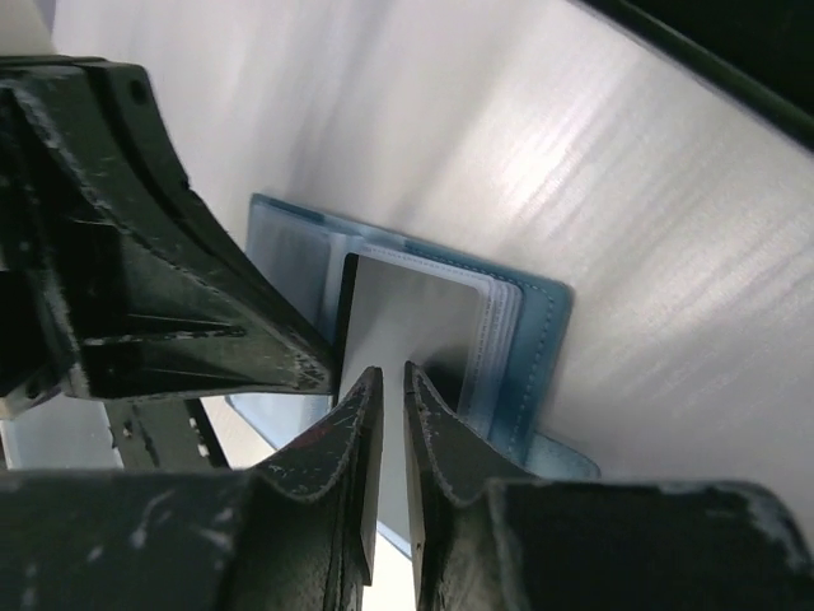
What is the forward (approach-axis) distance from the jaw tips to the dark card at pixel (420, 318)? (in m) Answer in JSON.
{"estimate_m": 0.019}

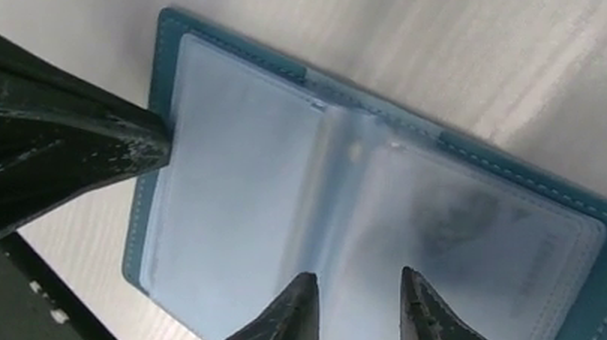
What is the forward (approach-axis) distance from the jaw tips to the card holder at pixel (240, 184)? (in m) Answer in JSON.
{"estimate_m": 0.039}

